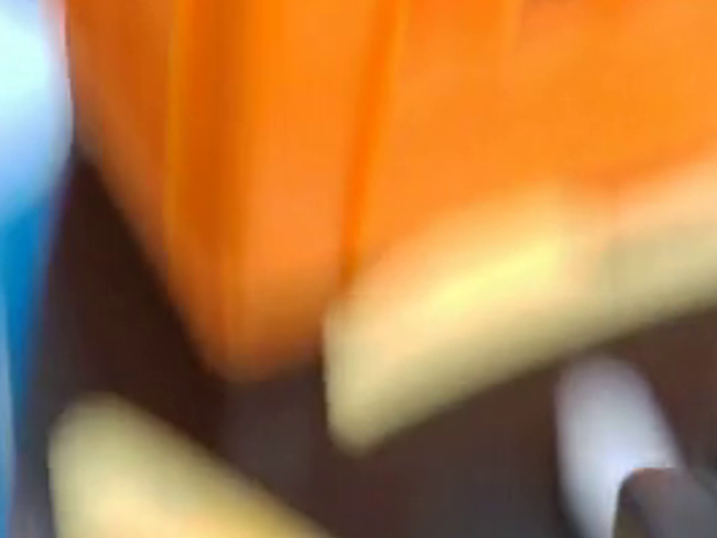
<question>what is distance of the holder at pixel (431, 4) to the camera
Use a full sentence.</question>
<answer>The distance between the camera and the holder at pixel (431, 4) comes out to 0.311m.</answer>
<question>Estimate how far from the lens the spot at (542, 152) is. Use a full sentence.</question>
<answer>Seen from the camera, the spot at (542, 152) lies at a depth of 0.362m.</answer>
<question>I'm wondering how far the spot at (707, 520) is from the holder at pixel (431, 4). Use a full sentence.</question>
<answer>The distance of the holder at pixel (431, 4) from the spot at (707, 520) is about 0.215m.</answer>
